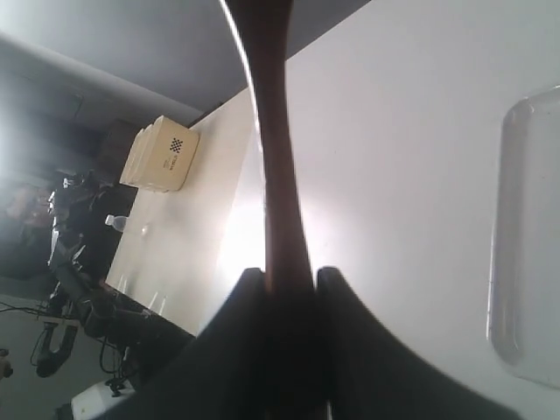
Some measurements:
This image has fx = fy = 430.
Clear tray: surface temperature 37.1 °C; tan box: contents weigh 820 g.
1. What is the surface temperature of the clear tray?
The clear tray's surface temperature is 37.1 °C.
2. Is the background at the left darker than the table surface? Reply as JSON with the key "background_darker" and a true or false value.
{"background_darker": true}
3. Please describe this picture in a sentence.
A long, dark reddish-brown object is held up close to the camera above a pale table, with a clear tray at the right, and a tan box and dark equipment at the left.
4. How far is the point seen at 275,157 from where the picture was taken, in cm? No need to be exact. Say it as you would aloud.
Ten centimetres.
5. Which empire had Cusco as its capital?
The Inca Empire
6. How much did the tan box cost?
I can't tell what the box cost from the photo.
